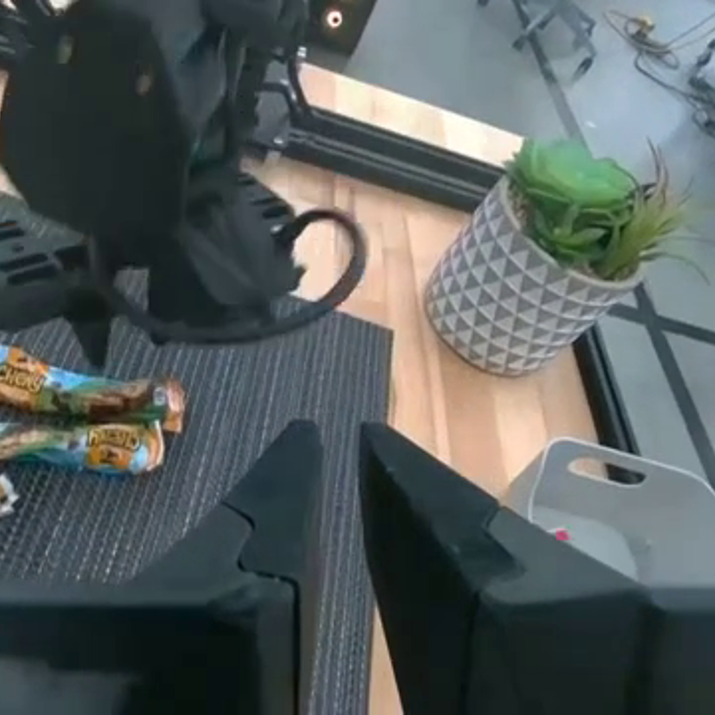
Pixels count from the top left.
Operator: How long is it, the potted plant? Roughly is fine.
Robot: 19 cm.
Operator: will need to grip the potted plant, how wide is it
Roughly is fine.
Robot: 12 cm.
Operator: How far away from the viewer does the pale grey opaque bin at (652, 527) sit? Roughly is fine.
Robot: 46 cm.
